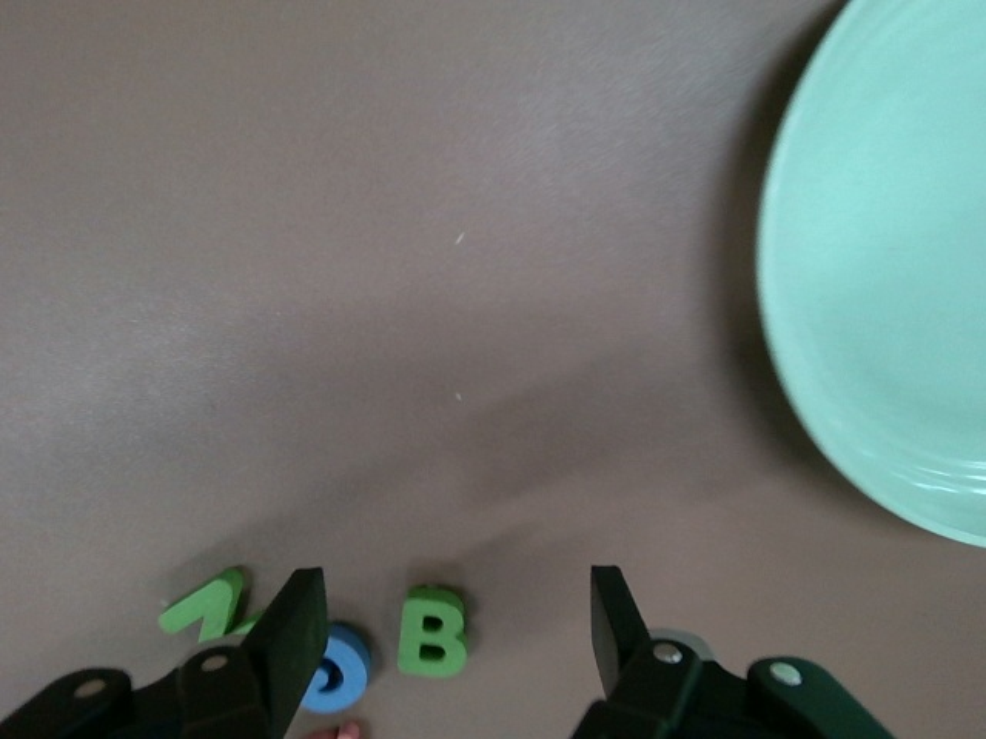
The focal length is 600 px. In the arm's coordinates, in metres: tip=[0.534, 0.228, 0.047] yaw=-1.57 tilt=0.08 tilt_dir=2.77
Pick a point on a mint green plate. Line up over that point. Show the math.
Mint green plate: at (871, 260)
Going straight down, the gripper lands at: (468, 513)
Offset right in the image ≈ 0.131 m
Offset up in the image ≈ 0.087 m
Image right, in the arm's axes = (cos(yaw), sin(yaw)) = (cos(-1.57), sin(-1.57)) = (0.001, -1.000)
Image up, in the arm's axes = (-sin(yaw), cos(yaw)) = (1.000, 0.001)
Move = offset right × image right + offset up × image up = 0.131 × (0.001, -1.000) + 0.087 × (1.000, 0.001) = (0.087, -0.131) m
Goal = tip + move = (0.534, 0.228) + (0.087, -0.131) = (0.621, 0.097) m
Length of the move = √(0.087² + (-0.131)²) = 0.157 m
Lined up before the move (within 0.02 m)? 0.157 ≥ 0.02, so no
